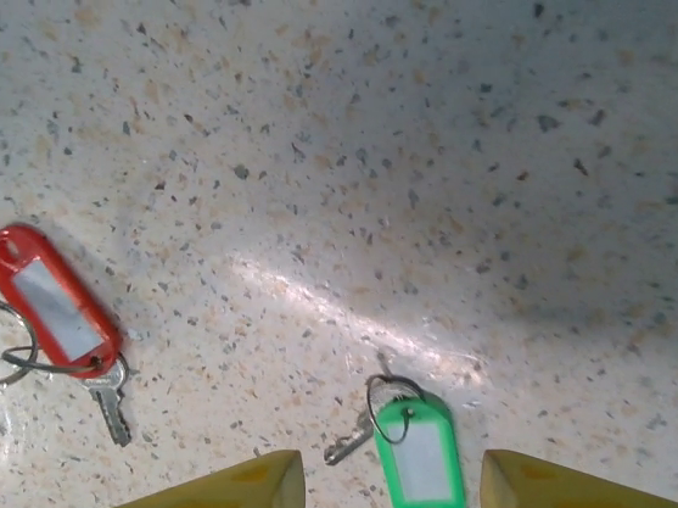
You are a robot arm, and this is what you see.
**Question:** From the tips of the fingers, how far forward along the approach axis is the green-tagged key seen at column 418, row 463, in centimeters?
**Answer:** Approximately 3.4 centimeters

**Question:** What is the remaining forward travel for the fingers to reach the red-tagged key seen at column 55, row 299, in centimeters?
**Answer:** Approximately 5.7 centimeters

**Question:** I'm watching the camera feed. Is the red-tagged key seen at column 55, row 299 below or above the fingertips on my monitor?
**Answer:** Above

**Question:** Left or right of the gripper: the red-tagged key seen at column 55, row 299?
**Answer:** Left

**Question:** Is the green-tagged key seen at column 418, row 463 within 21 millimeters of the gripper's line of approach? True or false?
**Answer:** False

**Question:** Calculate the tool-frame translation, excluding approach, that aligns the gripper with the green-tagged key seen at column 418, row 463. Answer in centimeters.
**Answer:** 0.8 centimeters to the right, 3.2 centimeters down

